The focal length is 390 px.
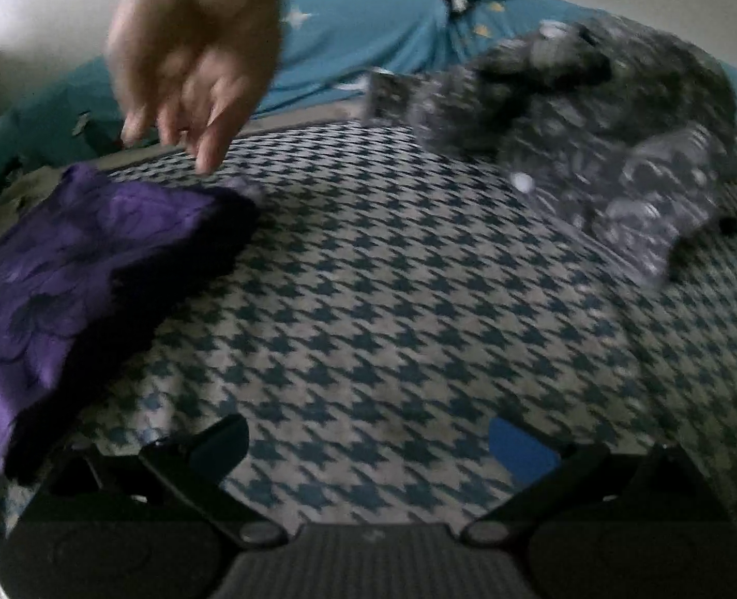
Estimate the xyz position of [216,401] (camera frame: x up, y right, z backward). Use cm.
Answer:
(-5.5, -8.4, -19.6)

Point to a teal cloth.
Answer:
(3, 142)

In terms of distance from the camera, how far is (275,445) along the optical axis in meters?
0.18

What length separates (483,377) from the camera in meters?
0.20

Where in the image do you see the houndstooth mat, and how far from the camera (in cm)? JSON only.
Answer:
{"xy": [391, 308], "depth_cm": 23.3}

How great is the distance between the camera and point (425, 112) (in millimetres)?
284

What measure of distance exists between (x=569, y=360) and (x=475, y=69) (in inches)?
8.30

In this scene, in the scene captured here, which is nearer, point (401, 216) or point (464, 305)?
point (464, 305)

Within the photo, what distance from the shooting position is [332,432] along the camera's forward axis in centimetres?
18.1

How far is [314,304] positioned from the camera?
24.2 cm

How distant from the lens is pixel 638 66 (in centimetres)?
17.3

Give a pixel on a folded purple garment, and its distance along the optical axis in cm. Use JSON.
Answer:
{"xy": [71, 287], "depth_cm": 20.1}

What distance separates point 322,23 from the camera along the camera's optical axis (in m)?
0.39

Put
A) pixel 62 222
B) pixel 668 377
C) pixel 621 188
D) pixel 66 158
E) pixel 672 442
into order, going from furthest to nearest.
pixel 66 158, pixel 62 222, pixel 621 188, pixel 668 377, pixel 672 442

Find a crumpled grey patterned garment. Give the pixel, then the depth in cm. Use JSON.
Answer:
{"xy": [588, 147], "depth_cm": 22.9}

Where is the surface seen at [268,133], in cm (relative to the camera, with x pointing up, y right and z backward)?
(20.4, -12.2, -43.1)

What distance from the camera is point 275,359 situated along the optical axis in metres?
0.21

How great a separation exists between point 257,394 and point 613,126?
273 mm

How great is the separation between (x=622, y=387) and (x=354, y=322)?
162 millimetres

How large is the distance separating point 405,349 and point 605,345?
0.12 meters

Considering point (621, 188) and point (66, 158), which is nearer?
point (621, 188)
